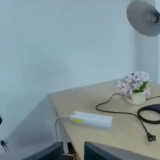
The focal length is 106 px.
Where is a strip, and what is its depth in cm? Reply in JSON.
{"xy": [91, 118], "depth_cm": 47.3}
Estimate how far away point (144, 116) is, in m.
0.47
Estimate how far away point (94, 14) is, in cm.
89.2
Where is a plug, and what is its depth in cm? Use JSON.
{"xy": [151, 138], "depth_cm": 32.1}
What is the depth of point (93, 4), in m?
0.86
